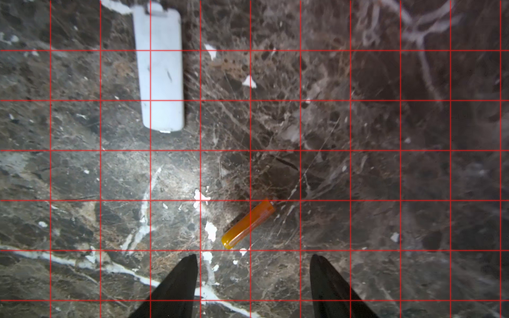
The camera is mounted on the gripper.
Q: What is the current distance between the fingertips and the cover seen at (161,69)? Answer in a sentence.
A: The gap between the jaw tips and the cover seen at (161,69) is about 11.4 centimeters.
